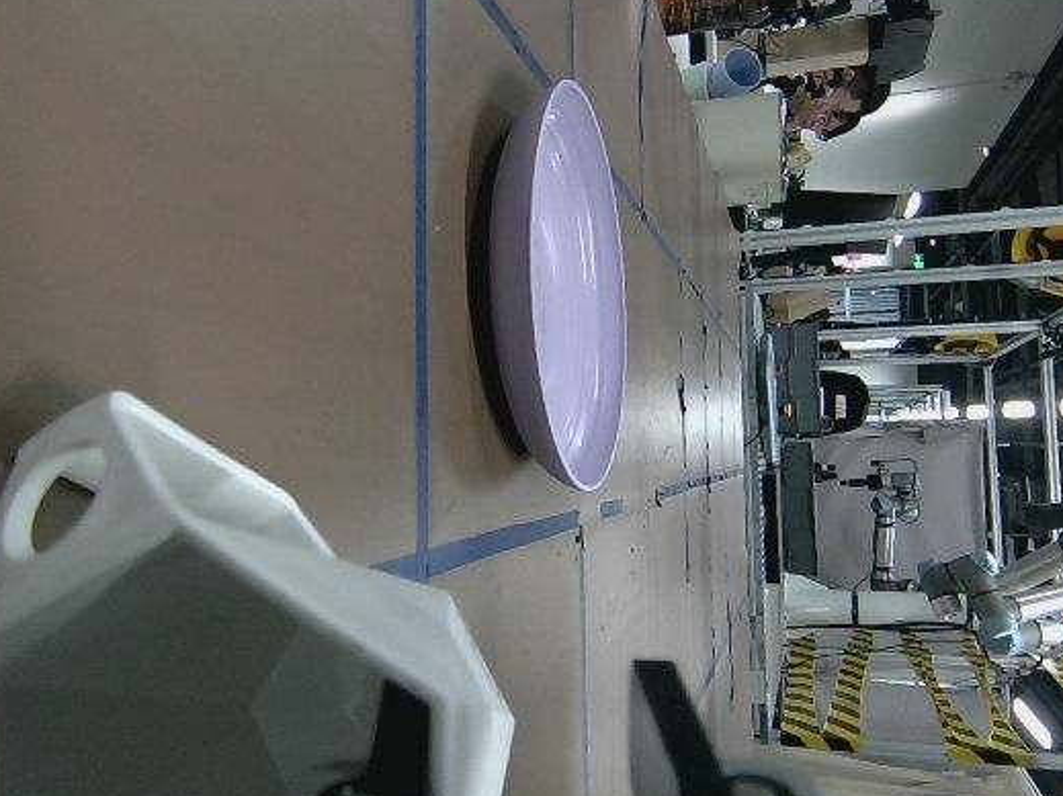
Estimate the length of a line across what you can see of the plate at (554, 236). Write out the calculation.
Physical size ~ 17.4 cm
Edges: (548, 91), (565, 482)
Size in pixels = sqrt((565 - 548)**2 + (482 - 91)**2) = 391 px
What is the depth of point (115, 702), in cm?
18.0
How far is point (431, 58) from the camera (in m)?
0.36
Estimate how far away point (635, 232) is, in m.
0.78
